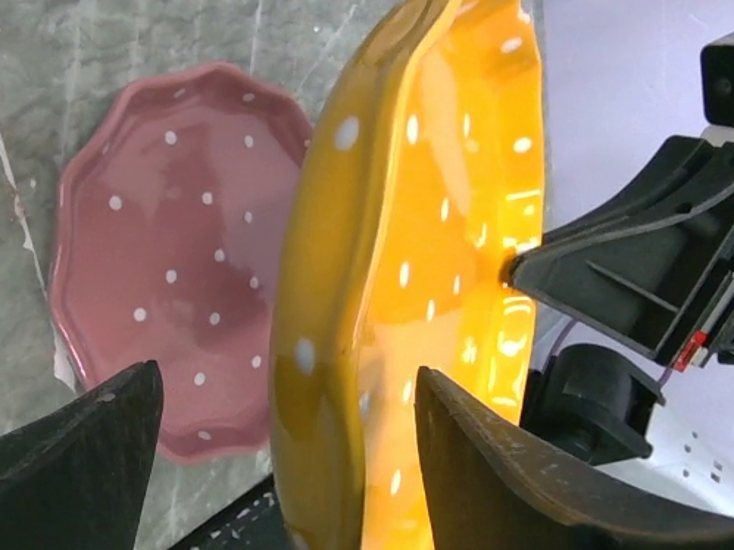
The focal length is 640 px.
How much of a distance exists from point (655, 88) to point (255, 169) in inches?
19.65

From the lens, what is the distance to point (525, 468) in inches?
3.39

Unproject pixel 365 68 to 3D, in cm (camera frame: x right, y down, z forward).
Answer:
(-0.1, -3.9, 12.2)

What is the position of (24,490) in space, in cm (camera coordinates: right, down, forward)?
(-4.3, 2.7, 7.5)

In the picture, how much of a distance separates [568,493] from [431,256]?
13.0 centimetres

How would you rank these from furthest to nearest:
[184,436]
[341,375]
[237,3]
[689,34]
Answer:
1. [689,34]
2. [237,3]
3. [184,436]
4. [341,375]

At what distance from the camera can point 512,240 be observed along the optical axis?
0.272m

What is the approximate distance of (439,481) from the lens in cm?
11.9

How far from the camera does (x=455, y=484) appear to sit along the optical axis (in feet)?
0.344

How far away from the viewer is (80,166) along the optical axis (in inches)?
9.87

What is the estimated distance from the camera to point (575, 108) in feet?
2.364

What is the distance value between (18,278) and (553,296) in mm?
224

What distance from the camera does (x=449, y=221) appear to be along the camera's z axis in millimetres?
214

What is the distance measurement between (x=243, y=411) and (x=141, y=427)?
22.0 centimetres

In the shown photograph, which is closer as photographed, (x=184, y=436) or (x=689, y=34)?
(x=184, y=436)

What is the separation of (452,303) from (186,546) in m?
0.213

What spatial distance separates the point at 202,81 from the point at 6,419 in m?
0.174

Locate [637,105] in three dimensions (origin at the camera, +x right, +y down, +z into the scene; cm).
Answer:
(27.7, -17.4, 68.7)

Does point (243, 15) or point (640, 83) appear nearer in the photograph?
point (243, 15)

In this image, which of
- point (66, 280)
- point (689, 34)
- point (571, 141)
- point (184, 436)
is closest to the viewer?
point (66, 280)

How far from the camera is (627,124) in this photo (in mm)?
697

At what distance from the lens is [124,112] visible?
265 mm

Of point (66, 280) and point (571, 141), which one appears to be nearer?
point (66, 280)
